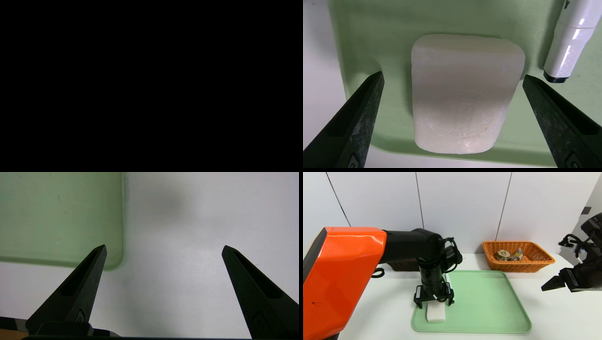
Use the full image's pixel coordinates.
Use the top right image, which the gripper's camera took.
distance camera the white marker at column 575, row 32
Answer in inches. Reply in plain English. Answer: The estimated depth of the white marker at column 575, row 32 from the camera is 3.8 in.
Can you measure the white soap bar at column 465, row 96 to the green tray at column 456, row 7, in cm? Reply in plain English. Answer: The distance from the white soap bar at column 465, row 96 to the green tray at column 456, row 7 is 5.0 cm.
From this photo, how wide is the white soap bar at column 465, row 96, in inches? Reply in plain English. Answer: The white soap bar at column 465, row 96 measures 2.3 in across.
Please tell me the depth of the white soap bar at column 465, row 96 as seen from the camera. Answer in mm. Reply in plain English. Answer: In this image, the depth of the white soap bar at column 465, row 96 is roughly 107 mm.
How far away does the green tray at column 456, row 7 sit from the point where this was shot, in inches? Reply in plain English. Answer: The distance between the lens and the green tray at column 456, row 7 is 4.0 in.
